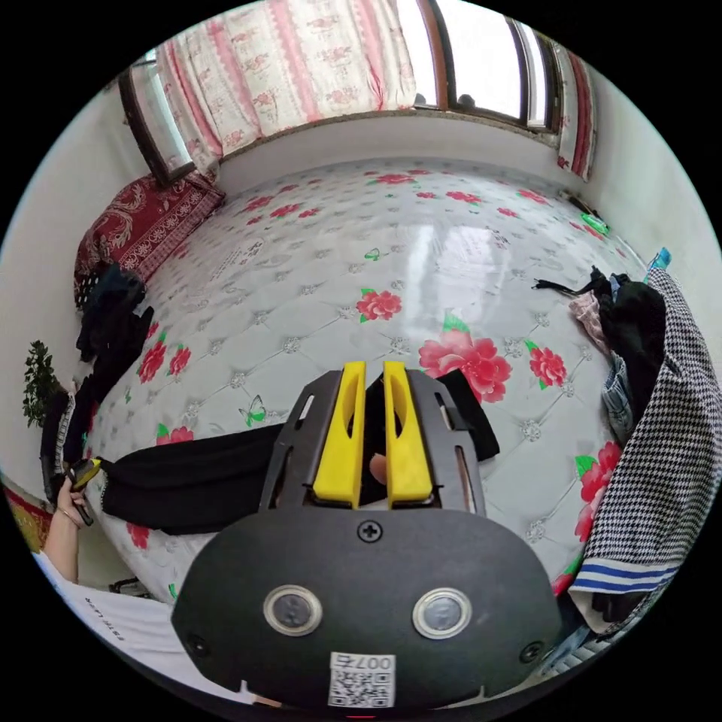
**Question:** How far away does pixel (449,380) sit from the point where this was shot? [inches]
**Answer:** Around 12.2 inches

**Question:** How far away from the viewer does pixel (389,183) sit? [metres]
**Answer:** Around 0.829 metres

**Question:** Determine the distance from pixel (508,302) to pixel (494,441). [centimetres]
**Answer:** Around 31.1 centimetres

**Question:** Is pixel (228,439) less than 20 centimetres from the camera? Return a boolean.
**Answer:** False

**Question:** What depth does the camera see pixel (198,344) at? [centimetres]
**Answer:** Around 45.3 centimetres

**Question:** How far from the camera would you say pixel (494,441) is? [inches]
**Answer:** Around 10.1 inches

